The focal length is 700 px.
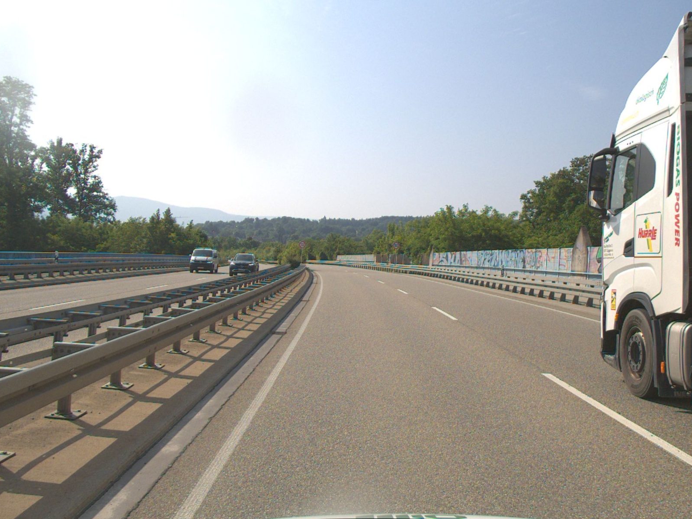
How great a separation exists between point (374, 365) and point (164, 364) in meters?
2.91

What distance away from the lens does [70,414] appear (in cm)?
611

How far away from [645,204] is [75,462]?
21.2 ft

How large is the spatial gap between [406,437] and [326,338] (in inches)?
283

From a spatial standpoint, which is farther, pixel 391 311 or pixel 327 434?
pixel 391 311

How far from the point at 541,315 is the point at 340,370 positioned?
34.5 feet

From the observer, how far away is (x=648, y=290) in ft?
25.6

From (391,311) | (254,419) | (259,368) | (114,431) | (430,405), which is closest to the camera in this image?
(114,431)

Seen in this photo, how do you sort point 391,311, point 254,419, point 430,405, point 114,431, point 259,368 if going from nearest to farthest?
point 114,431, point 254,419, point 430,405, point 259,368, point 391,311

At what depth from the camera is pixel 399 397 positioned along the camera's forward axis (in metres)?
7.69

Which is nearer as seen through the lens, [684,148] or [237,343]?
[684,148]

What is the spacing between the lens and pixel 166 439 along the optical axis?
19.2 ft

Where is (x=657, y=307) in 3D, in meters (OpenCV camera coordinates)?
(3.42, 0.50, 7.54)

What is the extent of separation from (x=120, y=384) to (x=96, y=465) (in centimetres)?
260

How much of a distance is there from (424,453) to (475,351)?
5922mm

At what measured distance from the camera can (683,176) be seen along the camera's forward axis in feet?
23.3

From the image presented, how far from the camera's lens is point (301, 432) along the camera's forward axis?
611cm

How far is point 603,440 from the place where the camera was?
5.90 metres

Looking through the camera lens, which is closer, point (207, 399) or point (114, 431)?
point (114, 431)

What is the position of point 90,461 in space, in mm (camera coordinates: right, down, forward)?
(-1803, 1361, 5017)

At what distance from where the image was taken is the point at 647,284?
788 centimetres

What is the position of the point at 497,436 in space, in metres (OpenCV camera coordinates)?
(1.33, 1.47, 6.07)

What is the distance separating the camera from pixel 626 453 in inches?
219
